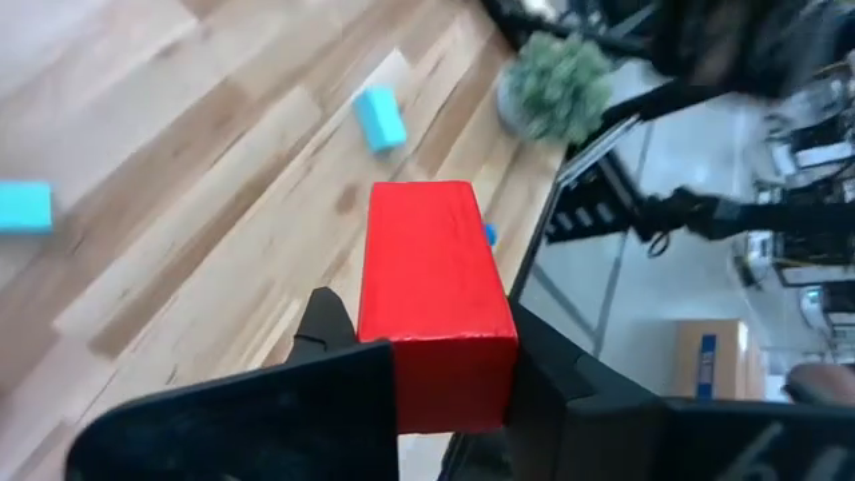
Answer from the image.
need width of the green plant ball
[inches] ~5.2 inches.
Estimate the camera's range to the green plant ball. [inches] ~20.7 inches.
